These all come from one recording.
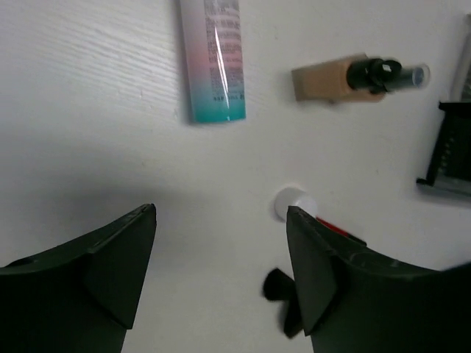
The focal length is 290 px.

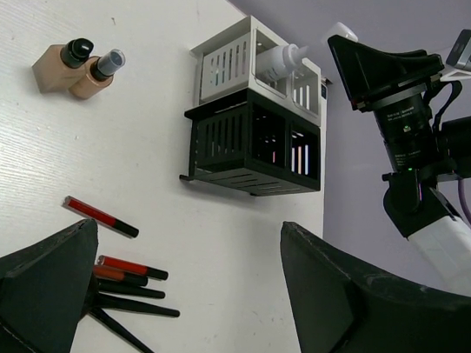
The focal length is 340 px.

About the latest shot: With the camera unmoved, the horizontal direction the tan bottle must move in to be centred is right.
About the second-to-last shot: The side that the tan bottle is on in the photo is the right.
